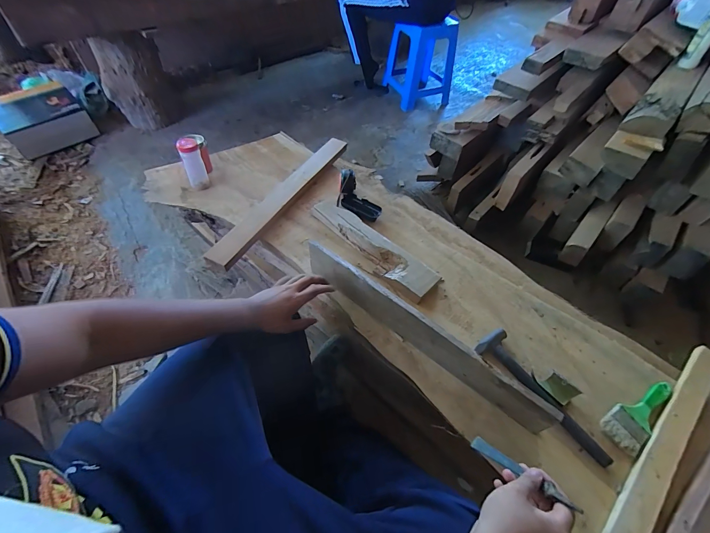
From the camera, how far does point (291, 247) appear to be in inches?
31.20

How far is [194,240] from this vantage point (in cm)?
135.0

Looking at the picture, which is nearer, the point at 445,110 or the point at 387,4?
the point at 387,4

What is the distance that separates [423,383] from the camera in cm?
61.7

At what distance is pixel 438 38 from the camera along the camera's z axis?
1856mm

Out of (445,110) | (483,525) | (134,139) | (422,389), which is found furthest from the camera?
(445,110)

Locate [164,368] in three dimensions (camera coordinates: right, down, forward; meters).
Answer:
(-0.311, 0.167, 0.531)

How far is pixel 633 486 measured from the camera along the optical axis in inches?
20.39

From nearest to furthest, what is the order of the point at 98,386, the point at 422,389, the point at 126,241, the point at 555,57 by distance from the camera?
1. the point at 422,389
2. the point at 98,386
3. the point at 555,57
4. the point at 126,241

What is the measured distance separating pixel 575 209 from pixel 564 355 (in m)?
0.736

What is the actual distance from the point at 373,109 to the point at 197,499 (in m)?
2.112

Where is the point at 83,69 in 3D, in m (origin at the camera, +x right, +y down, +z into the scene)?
(-1.468, -1.067, 1.758)

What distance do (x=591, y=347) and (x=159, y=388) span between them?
82.2 cm

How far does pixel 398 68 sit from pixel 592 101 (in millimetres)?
1274

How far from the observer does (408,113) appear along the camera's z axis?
205.9cm

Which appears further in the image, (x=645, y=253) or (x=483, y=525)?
(x=645, y=253)

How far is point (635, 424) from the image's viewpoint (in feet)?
1.910

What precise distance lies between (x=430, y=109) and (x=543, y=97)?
902 millimetres

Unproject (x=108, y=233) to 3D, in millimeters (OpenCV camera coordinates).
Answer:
(-1054, -143, 1391)

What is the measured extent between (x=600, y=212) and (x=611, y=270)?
0.774ft

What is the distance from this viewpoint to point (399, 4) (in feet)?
5.687

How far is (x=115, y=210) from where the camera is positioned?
57.26 inches
